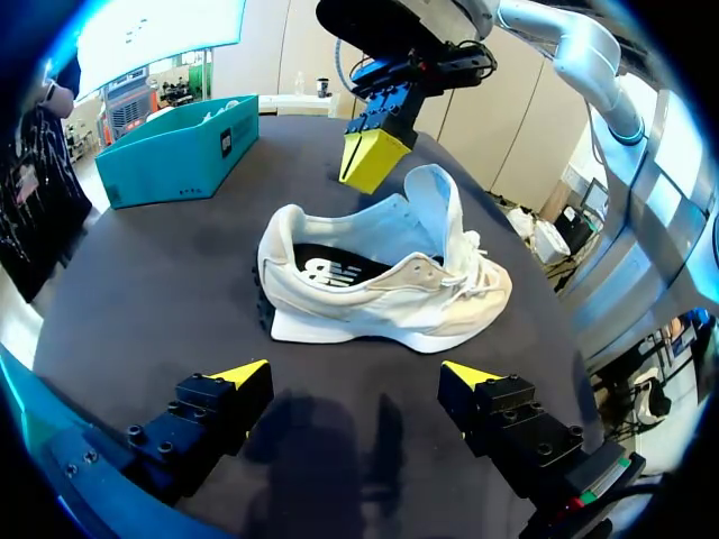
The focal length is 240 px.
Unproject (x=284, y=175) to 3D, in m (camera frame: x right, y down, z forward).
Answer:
(-0.146, -0.198, 0.432)

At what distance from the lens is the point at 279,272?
0.545ft

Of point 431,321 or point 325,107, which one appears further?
point 325,107

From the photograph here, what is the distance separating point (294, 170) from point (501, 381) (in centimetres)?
49.8

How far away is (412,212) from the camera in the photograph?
0.688 ft

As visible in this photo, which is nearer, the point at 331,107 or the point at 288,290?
the point at 288,290

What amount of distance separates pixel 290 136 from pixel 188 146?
397 millimetres

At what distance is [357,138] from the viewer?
132 millimetres

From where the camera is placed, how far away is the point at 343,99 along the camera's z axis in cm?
170.5

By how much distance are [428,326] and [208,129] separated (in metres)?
0.433

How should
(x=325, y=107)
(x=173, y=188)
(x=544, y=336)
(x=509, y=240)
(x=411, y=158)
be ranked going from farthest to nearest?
(x=325, y=107) → (x=411, y=158) → (x=509, y=240) → (x=173, y=188) → (x=544, y=336)

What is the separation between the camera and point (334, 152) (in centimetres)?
54.6

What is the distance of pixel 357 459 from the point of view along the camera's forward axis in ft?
0.520

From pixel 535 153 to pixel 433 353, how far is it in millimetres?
2783

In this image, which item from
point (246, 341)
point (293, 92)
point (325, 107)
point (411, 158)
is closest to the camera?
point (246, 341)

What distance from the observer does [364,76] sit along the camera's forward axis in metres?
0.140

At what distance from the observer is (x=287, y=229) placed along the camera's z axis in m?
0.170

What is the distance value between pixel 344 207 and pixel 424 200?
0.715 feet

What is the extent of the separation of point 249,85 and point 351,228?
2.487 meters

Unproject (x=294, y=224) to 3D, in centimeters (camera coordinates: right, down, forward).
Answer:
(-5.2, -4.1, 18.8)

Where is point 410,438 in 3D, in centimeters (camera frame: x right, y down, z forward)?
(4.9, 15.0, 17.6)

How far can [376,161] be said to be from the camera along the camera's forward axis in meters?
0.126

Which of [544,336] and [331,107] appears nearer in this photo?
[544,336]
